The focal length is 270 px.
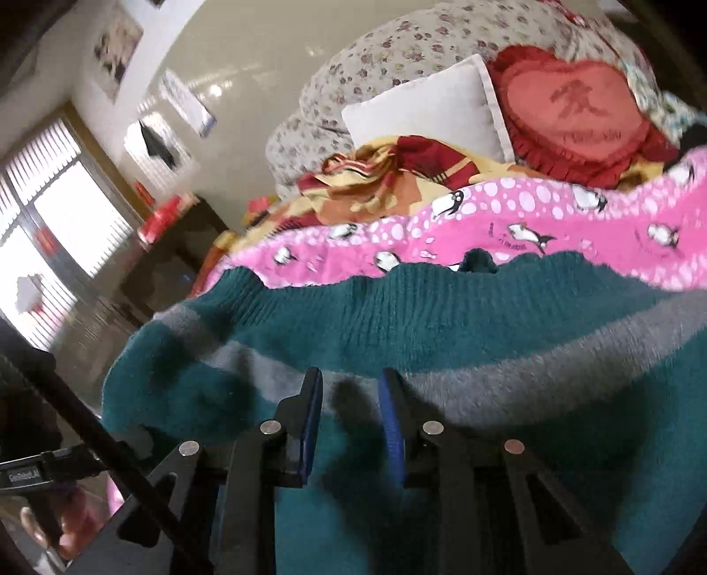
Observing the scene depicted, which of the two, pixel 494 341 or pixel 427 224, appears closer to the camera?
pixel 494 341

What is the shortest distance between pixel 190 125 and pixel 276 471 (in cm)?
177.4

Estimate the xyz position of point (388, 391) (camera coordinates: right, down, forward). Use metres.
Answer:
(0.015, 0.033, 0.100)

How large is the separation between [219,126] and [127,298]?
110.4 cm

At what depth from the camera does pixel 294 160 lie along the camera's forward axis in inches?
31.35

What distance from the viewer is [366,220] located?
513mm

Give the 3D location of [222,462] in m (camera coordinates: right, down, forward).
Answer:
(-0.036, 0.045, 0.063)

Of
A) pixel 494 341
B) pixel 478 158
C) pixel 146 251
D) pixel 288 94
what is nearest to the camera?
pixel 494 341

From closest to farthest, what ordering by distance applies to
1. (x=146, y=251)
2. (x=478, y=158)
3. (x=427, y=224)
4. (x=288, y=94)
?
1. (x=427, y=224)
2. (x=478, y=158)
3. (x=288, y=94)
4. (x=146, y=251)

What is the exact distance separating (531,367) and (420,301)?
0.071 metres

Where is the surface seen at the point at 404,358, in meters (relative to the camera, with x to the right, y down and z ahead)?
(0.027, 0.025, 0.127)

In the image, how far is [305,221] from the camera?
591mm

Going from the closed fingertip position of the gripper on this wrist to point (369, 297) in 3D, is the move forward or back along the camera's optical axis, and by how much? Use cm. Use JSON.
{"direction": "forward", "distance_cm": 4.5}

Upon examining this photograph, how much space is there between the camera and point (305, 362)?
15.0cm

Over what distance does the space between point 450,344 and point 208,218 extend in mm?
1939

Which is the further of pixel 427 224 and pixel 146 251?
pixel 146 251

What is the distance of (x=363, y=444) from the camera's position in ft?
0.348

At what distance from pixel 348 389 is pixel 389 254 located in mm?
260

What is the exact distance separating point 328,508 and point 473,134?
24.55 inches

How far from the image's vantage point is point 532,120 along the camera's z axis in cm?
36.4

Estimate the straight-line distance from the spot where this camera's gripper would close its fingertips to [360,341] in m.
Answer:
0.026

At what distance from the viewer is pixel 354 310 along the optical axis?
0.558ft

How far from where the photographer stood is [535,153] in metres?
0.407

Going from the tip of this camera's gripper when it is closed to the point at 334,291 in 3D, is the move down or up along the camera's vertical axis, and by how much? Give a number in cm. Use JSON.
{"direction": "up", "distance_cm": 4.6}

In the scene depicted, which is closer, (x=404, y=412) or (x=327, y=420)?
(x=404, y=412)

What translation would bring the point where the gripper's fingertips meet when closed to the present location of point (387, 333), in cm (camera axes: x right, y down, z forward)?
(2.0, -2.1, 1.5)

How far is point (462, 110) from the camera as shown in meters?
0.429
